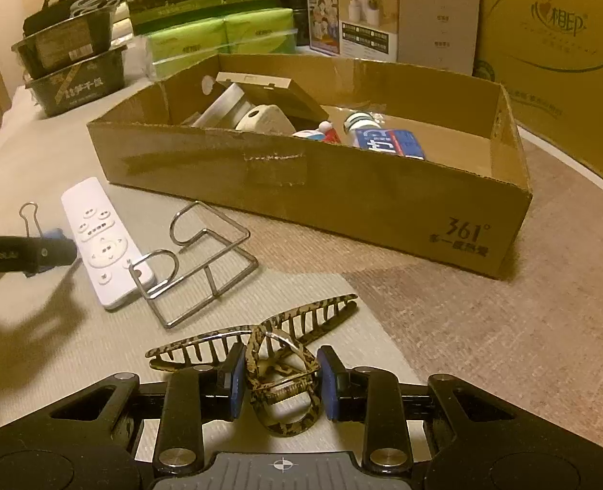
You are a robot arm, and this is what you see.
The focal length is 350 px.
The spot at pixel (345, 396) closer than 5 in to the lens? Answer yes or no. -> yes
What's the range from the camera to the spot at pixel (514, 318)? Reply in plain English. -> The depth of the spot at pixel (514, 318) is 180 mm.
